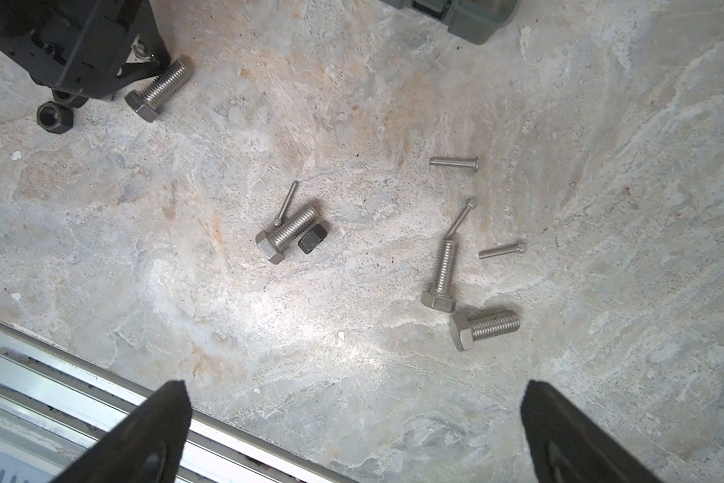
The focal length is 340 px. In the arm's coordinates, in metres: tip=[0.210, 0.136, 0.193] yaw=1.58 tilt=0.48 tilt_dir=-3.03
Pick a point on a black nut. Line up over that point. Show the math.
Black nut: at (56, 117)
Spot straight below the gripper: (361, 274)
Error right in the picture ≈ -0.252 m
Error up in the picture ≈ 0.122 m
Picture right, in the arm's axes = (cos(yaw), sin(yaw)) = (cos(1.58), sin(1.58)) = (-0.009, 1.000)
Picture up, in the arm's axes = (-sin(yaw), cos(yaw)) = (-1.000, -0.009)
Move = error right × picture right + error up × picture up = -0.252 × (-0.009, 1.000) + 0.122 × (-1.000, -0.009) = (-0.120, -0.253) m
New position = tip + move = (0.210, 0.136) + (-0.120, -0.253) = (0.090, -0.117) m
Distance to move = √((-0.120)² + (-0.253)²) = 0.280 m
Lined up before the move (within 0.02 m)? 0.280 ≥ 0.02, so no
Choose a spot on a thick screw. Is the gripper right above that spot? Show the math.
Thick screw: at (480, 327)
Spot straight below the gripper: (361, 274)
Error right in the picture ≈ 0.091 m
Error up in the picture ≈ -0.034 m
Picture right, in the arm's axes = (cos(yaw), sin(yaw)) = (cos(1.58), sin(1.58)) = (-0.009, 1.000)
Picture up, in the arm's axes = (-sin(yaw), cos(yaw)) = (-1.000, -0.009)
Move = error right × picture right + error up × picture up = 0.091 × (-0.009, 1.000) + (-0.034) × (-1.000, -0.009) = (0.033, 0.091) m
New position = tip + move = (0.210, 0.136) + (0.033, 0.091) = (0.243, 0.227) m
Distance to move = √(0.033² + 0.091²) = 0.097 m
Lined up (within 0.02 m)? 0.097 ≥ 0.02, so no
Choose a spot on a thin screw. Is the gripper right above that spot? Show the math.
Thin screw: at (518, 247)
Spot straight below the gripper: (361, 274)
Error right in the picture ≈ 0.121 m
Error up in the picture ≈ 0.022 m
Picture right, in the arm's axes = (cos(yaw), sin(yaw)) = (cos(1.58), sin(1.58)) = (-0.009, 1.000)
Picture up, in the arm's axes = (-sin(yaw), cos(yaw)) = (-1.000, -0.009)
Move = error right × picture right + error up × picture up = 0.121 × (-0.009, 1.000) + 0.022 × (-1.000, -0.009) = (-0.023, 0.121) m
New position = tip + move = (0.210, 0.136) + (-0.023, 0.121) = (0.187, 0.257) m
Distance to move = √((-0.023)² + 0.121²) = 0.123 m
Lined up (within 0.02 m)? 0.123 ≥ 0.02, so no
